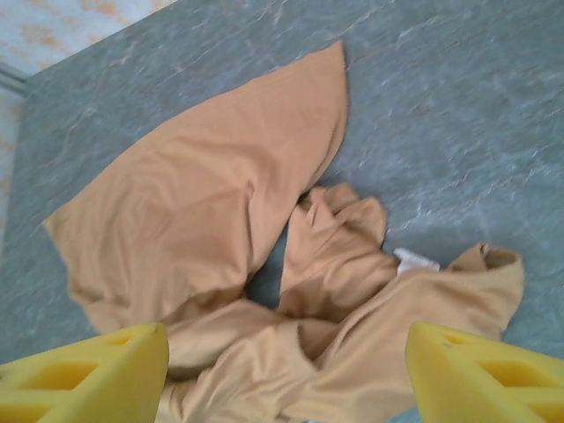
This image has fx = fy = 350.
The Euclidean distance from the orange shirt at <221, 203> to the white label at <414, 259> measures 7.5 in.
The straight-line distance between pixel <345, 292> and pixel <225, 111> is 8.9 in.
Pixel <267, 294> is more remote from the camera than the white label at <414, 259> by 2.7 in.
